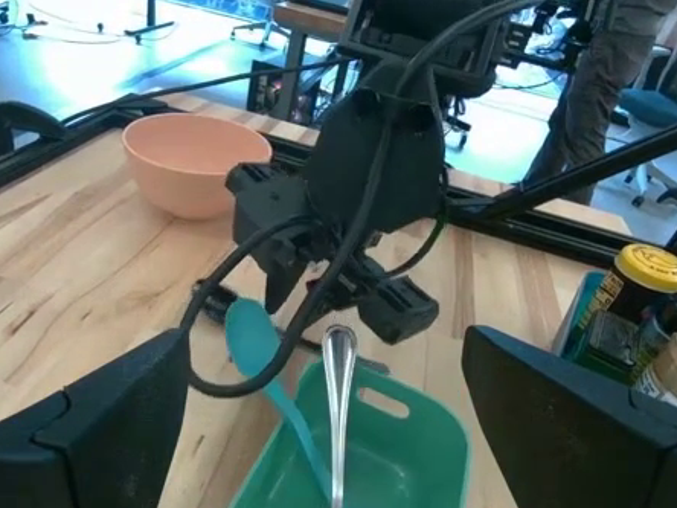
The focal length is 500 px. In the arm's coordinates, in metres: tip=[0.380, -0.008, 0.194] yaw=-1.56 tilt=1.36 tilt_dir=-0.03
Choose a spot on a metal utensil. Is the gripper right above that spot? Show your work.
Metal utensil: pixel (336, 397)
Where the gripper would land: below the picture
Offset right in the picture ≈ 0.042 m
Offset up in the picture ≈ 0.124 m
Picture right, in the arm's axes = (cos(yaw), sin(yaw)) = (cos(-1.56), sin(-1.56)) = (0.011, -1.000)
Picture up, in the arm's axes = (-sin(yaw), cos(yaw)) = (1.000, 0.011)
Move = offset right × picture right + offset up × picture up = 0.042 × (0.011, -1.000) + 0.124 × (1.000, 0.011) = (0.124, -0.041) m
New position = tip + move = (0.380, -0.008) + (0.124, -0.041) = (0.504, -0.049) m
Distance to move = √(0.124² + (-0.041)²) = 0.131 m
Lined up (within 0.02 m)? 0.131 ≥ 0.02, so no
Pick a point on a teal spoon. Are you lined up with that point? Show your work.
Teal spoon: pixel (255, 344)
Where the gripper would land: below the picture
Offset right in the picture ≈ -0.009 m
Offset up in the picture ≈ 0.151 m
Picture right, in the arm's axes = (cos(yaw), sin(yaw)) = (cos(-1.56), sin(-1.56)) = (0.011, -1.000)
Picture up, in the arm's axes = (-sin(yaw), cos(yaw)) = (1.000, 0.011)
Move = offset right × picture right + offset up × picture up = -0.009 × (0.011, -1.000) + 0.151 × (1.000, 0.011) = (0.151, 0.011) m
New position = tip + move = (0.380, -0.008) + (0.151, 0.011) = (0.531, 0.003) m
Distance to move = √(0.151² + 0.011²) = 0.151 m
Lined up (within 0.02 m)? 0.151 ≥ 0.02, so no
